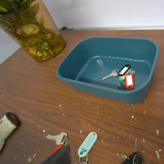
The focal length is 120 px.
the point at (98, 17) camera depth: 53 cm
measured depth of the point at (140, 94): 22 cm
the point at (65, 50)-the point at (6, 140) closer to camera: The point at (6, 140)
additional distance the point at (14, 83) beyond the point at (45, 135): 24 cm
